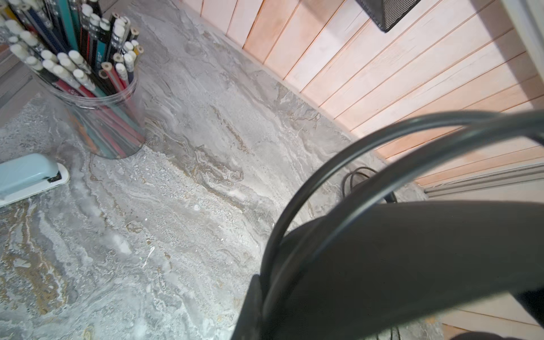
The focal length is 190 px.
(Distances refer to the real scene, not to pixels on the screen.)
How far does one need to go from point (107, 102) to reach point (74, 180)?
6.22 inches

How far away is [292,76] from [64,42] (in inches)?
19.00

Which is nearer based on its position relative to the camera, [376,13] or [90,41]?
[90,41]

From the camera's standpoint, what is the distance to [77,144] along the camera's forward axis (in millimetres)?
282

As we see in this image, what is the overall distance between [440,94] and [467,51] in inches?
3.99

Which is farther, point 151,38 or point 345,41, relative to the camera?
point 345,41

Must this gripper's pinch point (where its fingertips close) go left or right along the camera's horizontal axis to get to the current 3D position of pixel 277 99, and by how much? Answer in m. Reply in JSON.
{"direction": "right", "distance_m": 0.029}

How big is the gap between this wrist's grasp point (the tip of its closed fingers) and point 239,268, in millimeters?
279

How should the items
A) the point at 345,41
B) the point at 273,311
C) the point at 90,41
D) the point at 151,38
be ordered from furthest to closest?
1. the point at 345,41
2. the point at 151,38
3. the point at 90,41
4. the point at 273,311

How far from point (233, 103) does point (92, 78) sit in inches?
11.14

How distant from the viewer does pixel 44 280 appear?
0.233 metres

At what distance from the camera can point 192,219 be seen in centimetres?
33.1

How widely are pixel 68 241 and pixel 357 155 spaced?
357 millimetres

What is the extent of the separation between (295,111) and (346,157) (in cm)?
48.2

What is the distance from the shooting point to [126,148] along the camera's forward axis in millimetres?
291

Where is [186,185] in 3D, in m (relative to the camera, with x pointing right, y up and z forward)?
(-0.143, -0.018, 0.340)

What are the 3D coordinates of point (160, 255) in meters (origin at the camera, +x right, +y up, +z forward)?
(-0.164, -0.116, 0.297)

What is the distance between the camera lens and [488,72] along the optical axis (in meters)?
0.434

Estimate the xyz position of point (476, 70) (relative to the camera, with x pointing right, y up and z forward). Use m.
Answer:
(0.481, 0.225, 0.437)

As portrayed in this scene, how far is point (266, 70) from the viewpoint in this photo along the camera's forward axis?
520 mm

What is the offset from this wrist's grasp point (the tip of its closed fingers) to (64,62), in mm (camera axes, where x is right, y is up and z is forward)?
(-154, 132, 52)

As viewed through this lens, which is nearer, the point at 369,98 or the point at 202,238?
the point at 202,238

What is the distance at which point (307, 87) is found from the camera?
0.570 m

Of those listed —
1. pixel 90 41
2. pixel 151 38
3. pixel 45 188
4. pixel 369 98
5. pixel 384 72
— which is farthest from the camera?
pixel 369 98

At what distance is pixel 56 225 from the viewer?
250 mm

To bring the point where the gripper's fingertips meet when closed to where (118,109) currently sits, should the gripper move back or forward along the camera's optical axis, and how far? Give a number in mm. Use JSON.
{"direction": "forward", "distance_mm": 121}

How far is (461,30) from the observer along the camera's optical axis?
1.271 feet
